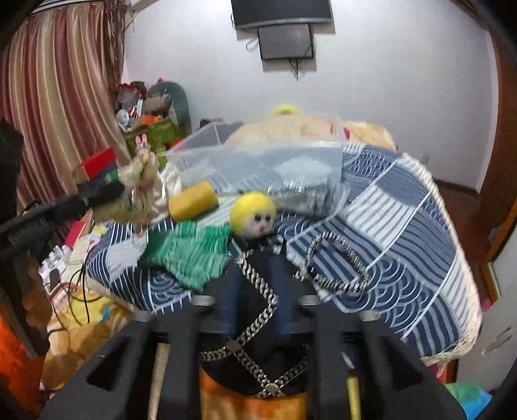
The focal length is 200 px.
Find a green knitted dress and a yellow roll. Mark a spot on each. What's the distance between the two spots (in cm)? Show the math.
Green knitted dress: pixel (194, 255), depth ≈ 18.0 cm
Yellow roll: pixel (192, 200), depth ≈ 24.5 cm
Difference across the image ≈ 6.0 cm
Depth difference = 24.5 - 18.0 = 6.5 cm
Straight-line distance = √(difference across the image² + depth difference²) = √(6.0² + 6.5²) = 8.8 cm
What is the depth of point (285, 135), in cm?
72.1
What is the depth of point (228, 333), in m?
0.065
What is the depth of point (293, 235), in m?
0.202
